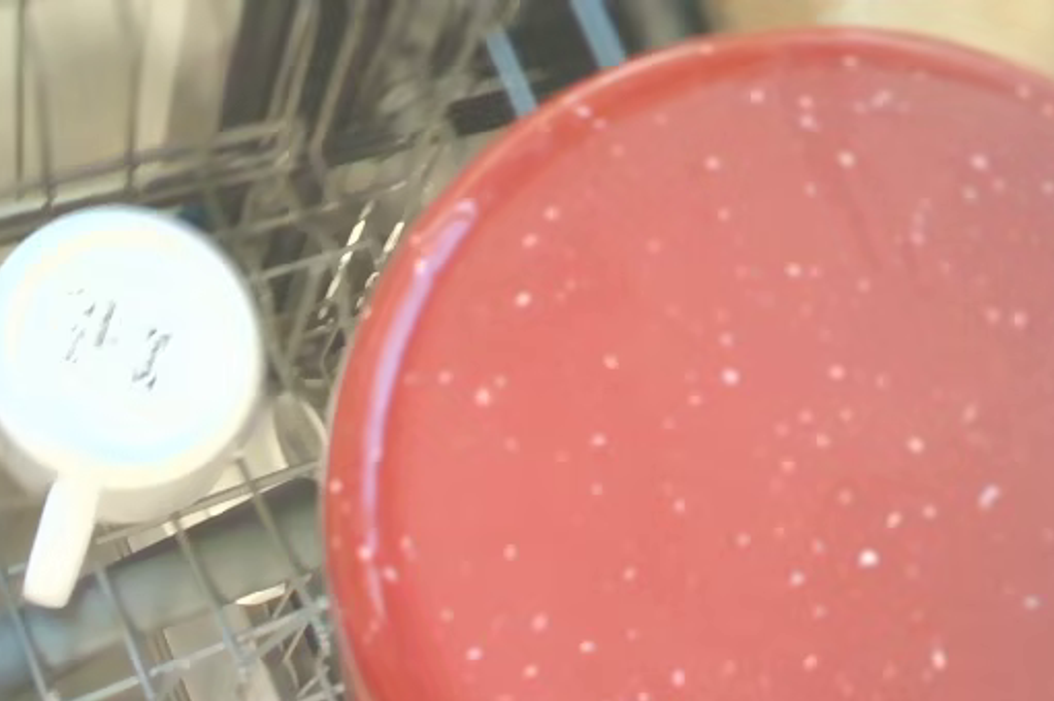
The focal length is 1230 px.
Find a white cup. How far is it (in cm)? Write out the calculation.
Position in the image: (120, 359)
Edges: (80, 214), (156, 516)
Apparent span = sqrt((156 - 80)**2 + (516 - 214)**2) = 311 px
Physical span ~ 10.3 cm
Distance = focal length * physical span / apparent span = 1230 * 10.3 / 311 = 40.7 cm
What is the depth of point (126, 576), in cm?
45.9
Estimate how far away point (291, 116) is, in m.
0.508
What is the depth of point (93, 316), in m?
0.392
